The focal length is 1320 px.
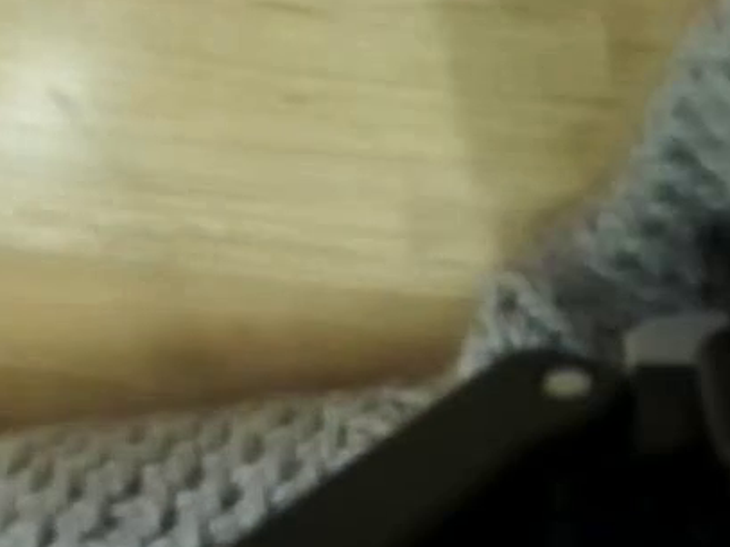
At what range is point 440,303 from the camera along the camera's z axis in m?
0.187

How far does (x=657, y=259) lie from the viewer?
0.497 feet

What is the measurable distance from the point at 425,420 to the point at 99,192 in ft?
0.285

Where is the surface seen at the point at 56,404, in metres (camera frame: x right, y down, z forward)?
(-0.048, 0.020, 0.222)

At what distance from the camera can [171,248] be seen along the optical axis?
192mm

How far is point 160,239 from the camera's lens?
0.627 feet

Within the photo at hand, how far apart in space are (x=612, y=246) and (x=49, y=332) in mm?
94

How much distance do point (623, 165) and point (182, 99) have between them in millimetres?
57

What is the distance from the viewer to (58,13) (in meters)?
0.169

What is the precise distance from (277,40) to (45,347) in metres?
0.073

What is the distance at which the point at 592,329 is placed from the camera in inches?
6.35

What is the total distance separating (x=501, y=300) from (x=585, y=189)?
0.019 m

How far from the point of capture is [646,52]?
0.151 meters

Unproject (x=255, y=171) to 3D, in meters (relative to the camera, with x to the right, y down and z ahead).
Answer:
(-0.014, -0.014, 0.179)

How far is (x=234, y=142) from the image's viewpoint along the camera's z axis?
17.6 cm

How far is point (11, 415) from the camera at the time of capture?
0.745 feet

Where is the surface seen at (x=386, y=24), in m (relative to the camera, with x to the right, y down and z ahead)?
(0.003, -0.030, 0.158)
